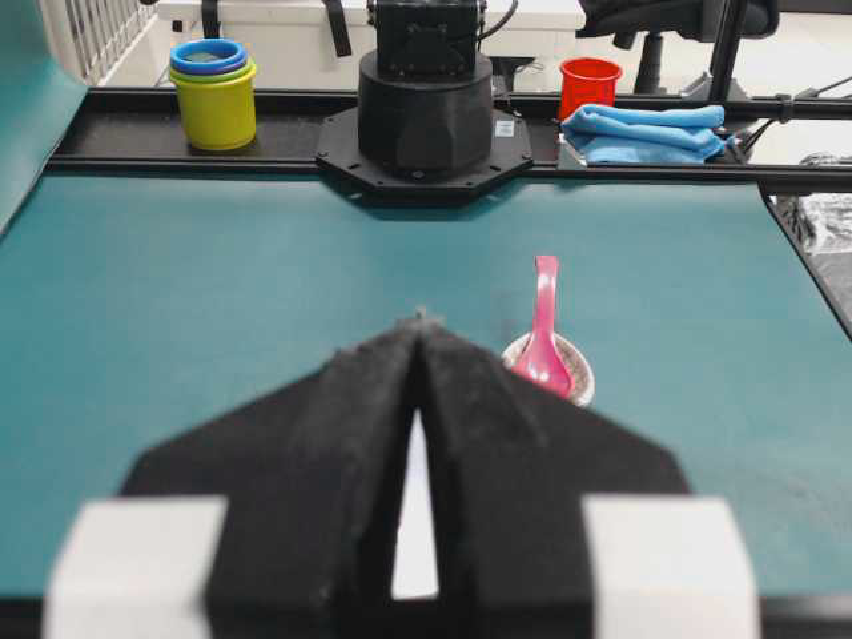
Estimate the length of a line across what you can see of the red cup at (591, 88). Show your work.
True span: about 5.6 cm
Edge pixels: (562, 87), (615, 90)
Apparent span = sqrt((615 - 562)^2 + (90 - 87)^2) = 53 px
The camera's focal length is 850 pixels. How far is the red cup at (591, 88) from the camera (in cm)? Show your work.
Distance from the camera = focal length * true span / apparent span = 850 * 5.6 / 53 = 89.8 cm
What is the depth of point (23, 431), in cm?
53.8
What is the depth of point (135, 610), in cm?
5.8
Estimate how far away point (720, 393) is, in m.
0.58
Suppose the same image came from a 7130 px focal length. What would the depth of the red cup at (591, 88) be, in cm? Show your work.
Distance from the camera = focal length * true span / apparent span = 7130 * 5.6 / 53 = 753.4 cm
